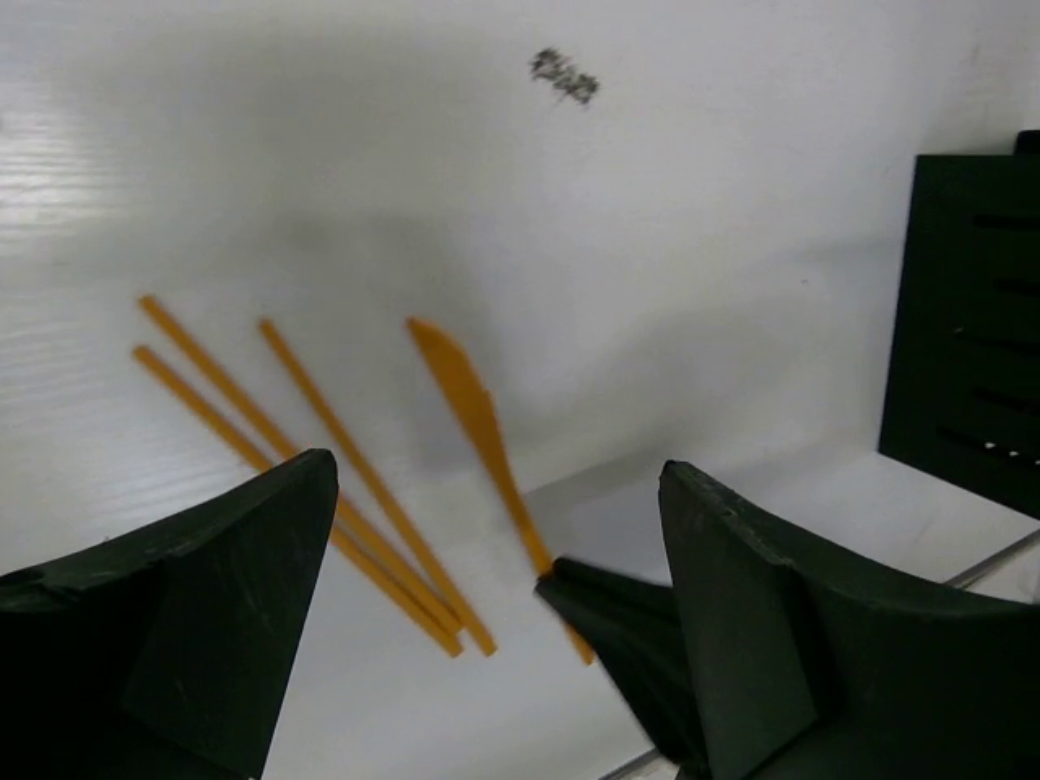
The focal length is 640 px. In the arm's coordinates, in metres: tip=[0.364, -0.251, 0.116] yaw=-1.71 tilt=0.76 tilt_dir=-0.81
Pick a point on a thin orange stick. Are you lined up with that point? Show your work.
Thin orange stick: at (395, 512)
Where the gripper would land, going straight down: (364, 366)
Offset right in the image ≈ 0.009 m
Offset up in the image ≈ -0.063 m
Image right, in the arm's axes = (cos(yaw), sin(yaw)) = (cos(-1.71), sin(-1.71)) = (-0.139, -0.990)
Image up, in the arm's axes = (-sin(yaw), cos(yaw)) = (0.990, -0.139)
Move = offset right × image right + offset up × image up = 0.009 × (-0.139, -0.990) + (-0.063) × (0.990, -0.139) = (-0.064, 0.000) m
Goal = tip + move = (0.364, -0.251) + (-0.064, 0.000) = (0.300, -0.251) m
Distance to move = √((-0.064)² + 0.000²) = 0.064 m
Lined up (within 0.02 m)? 0.064 ≥ 0.02, so no
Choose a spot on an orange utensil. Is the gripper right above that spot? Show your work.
Orange utensil: at (449, 364)
Where the gripper would land, going straight down: (364, 366)
Offset right in the image ≈ 0.034 m
Offset up in the image ≈ -0.004 m
Image right, in the arm's axes = (cos(yaw), sin(yaw)) = (cos(-1.71), sin(-1.71)) = (-0.139, -0.990)
Image up, in the arm's axes = (-sin(yaw), cos(yaw)) = (0.990, -0.139)
Move = offset right × image right + offset up × image up = 0.034 × (-0.139, -0.990) + (-0.004) × (0.990, -0.139) = (-0.009, -0.033) m
Goal = tip + move = (0.364, -0.251) + (-0.009, -0.033) = (0.355, -0.284) m
Distance to move = √((-0.009)² + (-0.033)²) = 0.034 m
Lined up (within 0.02 m)? 0.034 ≥ 0.02, so no
